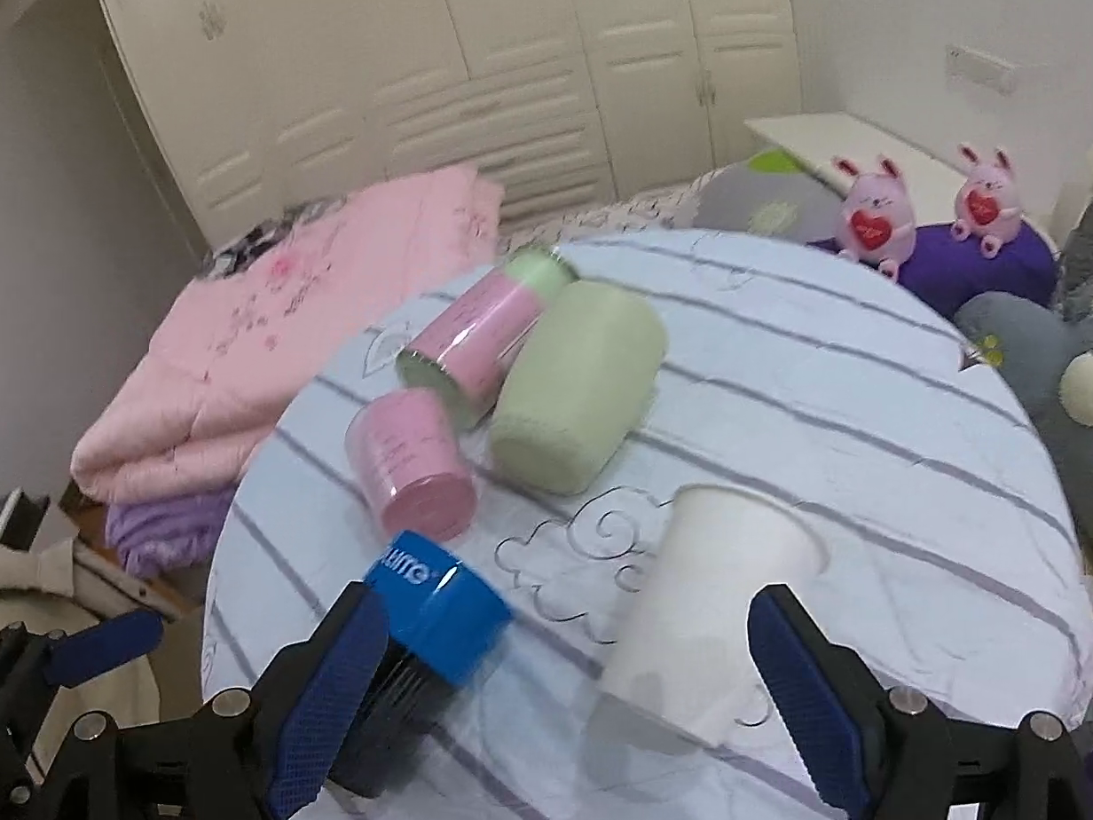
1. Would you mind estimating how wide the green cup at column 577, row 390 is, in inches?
around 2.9 in
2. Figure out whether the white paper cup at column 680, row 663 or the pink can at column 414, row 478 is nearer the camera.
the white paper cup
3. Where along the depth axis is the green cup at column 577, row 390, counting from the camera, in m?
around 0.274 m
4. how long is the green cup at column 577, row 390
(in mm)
around 119 mm
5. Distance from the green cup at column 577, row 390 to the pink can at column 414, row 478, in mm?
around 92 mm
